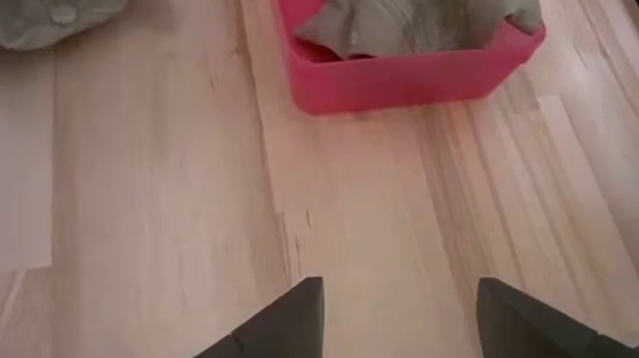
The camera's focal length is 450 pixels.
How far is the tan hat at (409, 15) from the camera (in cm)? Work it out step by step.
Physical size ≈ 15.6 cm
Edges: (315, 15), (540, 15)
Size in pixels = 540 − 315 = 225 px
Depth = focal length × physical size / size in pixels = 450 × 15.6 / 225 = 31.2 cm
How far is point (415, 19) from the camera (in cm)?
29.0
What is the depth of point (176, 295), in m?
0.28
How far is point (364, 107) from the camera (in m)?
0.34
